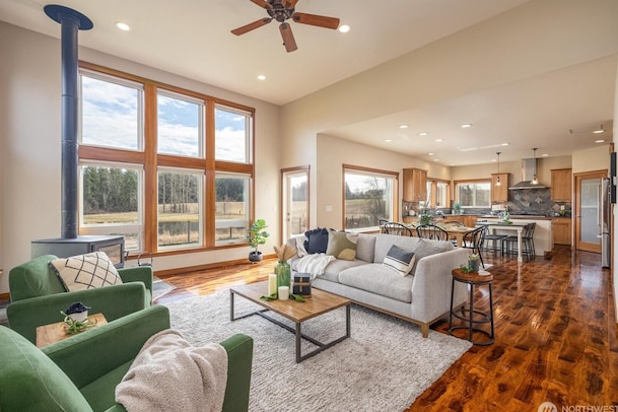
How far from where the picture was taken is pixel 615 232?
314 centimetres

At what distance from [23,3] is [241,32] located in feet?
8.87

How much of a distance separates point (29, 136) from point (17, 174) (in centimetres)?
55

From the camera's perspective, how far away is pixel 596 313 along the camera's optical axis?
11.0 ft

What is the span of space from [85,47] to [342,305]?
5353 mm

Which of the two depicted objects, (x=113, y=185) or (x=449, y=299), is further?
(x=113, y=185)

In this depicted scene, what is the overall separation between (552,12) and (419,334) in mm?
3801

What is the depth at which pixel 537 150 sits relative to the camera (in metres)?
7.90

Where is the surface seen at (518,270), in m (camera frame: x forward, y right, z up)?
(5.48, 3.97, -1.23)

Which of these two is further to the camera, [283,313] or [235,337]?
[283,313]

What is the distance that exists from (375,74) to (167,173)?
415 centimetres

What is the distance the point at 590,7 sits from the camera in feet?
9.89

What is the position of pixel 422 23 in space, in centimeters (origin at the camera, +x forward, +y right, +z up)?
(378, 148, 237)

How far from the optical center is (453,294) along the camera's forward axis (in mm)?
2993

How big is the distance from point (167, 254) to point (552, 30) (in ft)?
20.8

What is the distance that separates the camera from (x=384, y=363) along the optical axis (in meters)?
2.31

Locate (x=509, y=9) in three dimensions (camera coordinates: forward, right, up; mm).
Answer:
(3519, 2424, 2369)

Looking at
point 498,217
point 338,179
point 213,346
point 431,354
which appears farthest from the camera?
point 498,217

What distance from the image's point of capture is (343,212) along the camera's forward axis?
6.56 metres

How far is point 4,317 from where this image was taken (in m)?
3.33

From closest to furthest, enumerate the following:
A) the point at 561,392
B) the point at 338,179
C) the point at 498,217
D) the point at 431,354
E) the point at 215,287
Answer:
the point at 561,392
the point at 431,354
the point at 215,287
the point at 338,179
the point at 498,217

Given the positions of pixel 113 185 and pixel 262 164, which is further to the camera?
pixel 262 164

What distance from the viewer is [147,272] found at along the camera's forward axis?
2832 mm
